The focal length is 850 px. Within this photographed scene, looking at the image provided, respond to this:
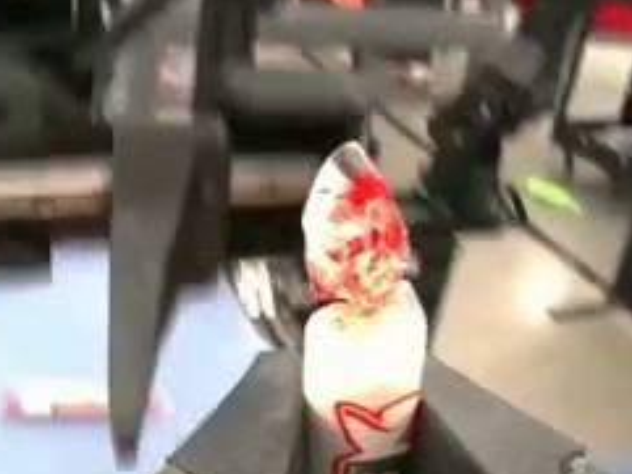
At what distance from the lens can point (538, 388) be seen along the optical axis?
2.07m

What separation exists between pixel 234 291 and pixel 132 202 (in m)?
0.42

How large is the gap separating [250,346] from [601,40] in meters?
3.59

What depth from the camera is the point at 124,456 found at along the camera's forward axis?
6.59 inches

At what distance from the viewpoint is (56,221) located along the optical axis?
220 mm

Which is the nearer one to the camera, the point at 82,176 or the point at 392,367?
the point at 392,367

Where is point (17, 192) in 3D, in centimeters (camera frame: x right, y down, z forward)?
(-7.6, -1.1, 21.1)

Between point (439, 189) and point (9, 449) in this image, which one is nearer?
point (9, 449)

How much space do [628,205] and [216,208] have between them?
3.25m

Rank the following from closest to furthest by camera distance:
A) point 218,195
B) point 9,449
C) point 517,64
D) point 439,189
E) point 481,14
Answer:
1. point 218,195
2. point 9,449
3. point 517,64
4. point 439,189
5. point 481,14

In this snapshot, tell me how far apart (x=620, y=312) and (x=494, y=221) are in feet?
6.14

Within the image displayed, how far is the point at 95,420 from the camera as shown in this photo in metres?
0.46

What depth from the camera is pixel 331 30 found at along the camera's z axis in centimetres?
248.8

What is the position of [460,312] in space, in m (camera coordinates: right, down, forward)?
(0.393, 0.210, 2.363)

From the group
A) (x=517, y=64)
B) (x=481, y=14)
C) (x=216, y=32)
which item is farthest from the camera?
(x=481, y=14)

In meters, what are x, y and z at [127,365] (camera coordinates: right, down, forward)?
(-0.039, 0.027, 0.174)

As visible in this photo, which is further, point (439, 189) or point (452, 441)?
point (439, 189)

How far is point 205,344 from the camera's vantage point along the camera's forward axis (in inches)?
21.54

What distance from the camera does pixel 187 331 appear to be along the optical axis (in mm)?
556

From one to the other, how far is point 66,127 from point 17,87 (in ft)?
0.05

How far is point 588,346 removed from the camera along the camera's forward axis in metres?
2.29

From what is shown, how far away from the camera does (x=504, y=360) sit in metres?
2.17

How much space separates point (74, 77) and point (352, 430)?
153 mm
